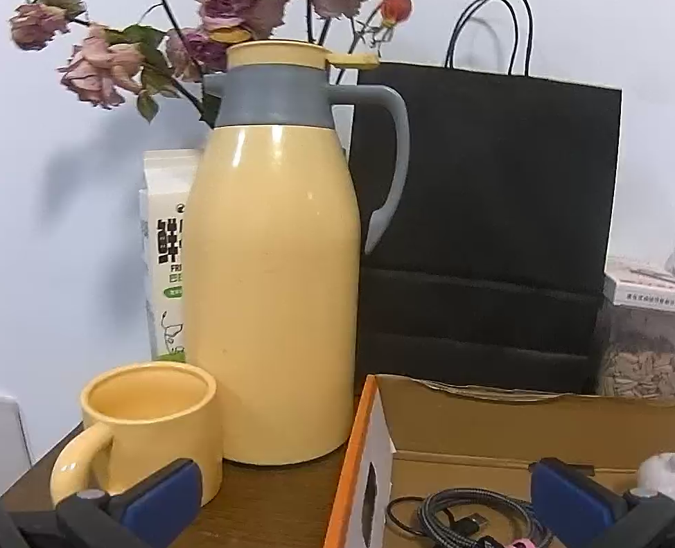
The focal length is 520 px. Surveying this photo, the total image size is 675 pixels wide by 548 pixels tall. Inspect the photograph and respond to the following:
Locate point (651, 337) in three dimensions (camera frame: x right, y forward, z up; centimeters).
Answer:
(30.7, 43.8, -5.5)

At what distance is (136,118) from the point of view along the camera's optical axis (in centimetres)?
61.6

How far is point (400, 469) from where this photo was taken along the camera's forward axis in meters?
0.370

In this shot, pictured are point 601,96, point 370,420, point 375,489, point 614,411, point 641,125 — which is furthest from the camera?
point 641,125

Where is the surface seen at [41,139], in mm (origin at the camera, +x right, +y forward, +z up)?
(-426, 643, 204)

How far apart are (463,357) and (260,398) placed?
219mm

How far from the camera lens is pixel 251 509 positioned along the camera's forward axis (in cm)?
32.2

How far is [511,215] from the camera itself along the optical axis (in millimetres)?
461

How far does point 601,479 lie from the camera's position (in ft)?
1.159

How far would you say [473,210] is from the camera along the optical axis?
1.539 ft

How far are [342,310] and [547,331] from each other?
217mm

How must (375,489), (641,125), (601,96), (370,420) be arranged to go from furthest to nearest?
(641,125) > (601,96) > (370,420) > (375,489)

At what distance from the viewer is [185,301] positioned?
1.234ft

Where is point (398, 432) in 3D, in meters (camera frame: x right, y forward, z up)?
(0.046, 0.384, -0.122)

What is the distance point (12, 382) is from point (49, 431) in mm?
106

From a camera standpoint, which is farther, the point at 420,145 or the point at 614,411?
the point at 420,145

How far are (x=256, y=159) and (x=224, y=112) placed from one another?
5.0 centimetres

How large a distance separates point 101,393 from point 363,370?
26.3 centimetres

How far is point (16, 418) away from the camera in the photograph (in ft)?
2.438

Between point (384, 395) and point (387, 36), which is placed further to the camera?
point (384, 395)

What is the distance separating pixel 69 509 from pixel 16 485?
12.67 inches

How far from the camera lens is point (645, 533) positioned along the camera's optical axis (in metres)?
0.069

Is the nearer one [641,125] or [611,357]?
[611,357]
